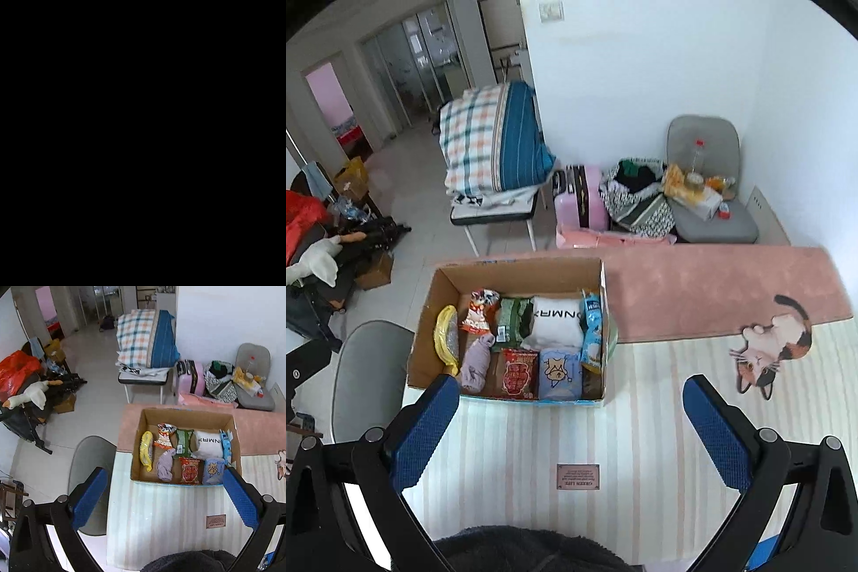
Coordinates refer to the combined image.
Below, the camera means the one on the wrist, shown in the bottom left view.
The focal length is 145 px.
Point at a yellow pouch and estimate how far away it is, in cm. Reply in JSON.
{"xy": [146, 449], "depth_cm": 46.5}
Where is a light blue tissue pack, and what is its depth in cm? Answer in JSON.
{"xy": [213, 470], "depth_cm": 43.7}
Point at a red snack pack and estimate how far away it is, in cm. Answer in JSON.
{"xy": [189, 470], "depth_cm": 45.8}
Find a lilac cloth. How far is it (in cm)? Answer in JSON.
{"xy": [165, 466], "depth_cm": 45.6}
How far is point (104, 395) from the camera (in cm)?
161.5
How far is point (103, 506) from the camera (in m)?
0.441
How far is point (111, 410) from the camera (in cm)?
150.4
